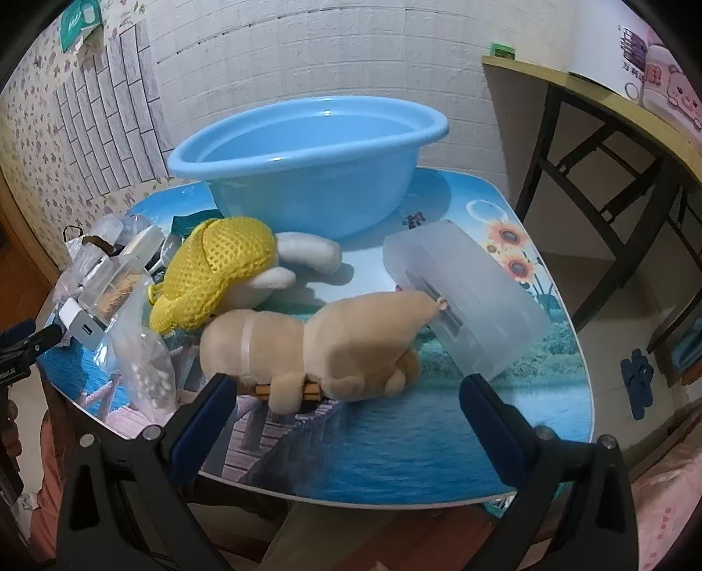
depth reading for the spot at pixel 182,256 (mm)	133
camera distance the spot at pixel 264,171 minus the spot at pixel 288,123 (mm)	-162
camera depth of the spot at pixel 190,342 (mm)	165
